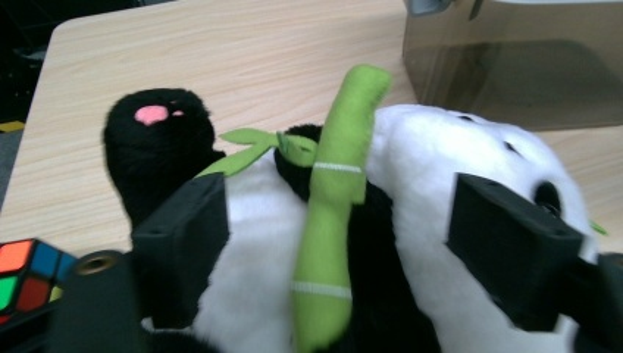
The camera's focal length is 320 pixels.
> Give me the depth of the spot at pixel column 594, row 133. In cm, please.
~26.7 cm.
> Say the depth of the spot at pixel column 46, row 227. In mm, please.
~234 mm.
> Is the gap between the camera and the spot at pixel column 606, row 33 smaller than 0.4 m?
Yes.
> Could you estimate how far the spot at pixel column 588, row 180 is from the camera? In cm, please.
~24.2 cm.
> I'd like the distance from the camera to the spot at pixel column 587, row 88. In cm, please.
~22.7 cm.
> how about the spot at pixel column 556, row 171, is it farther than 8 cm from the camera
Yes.
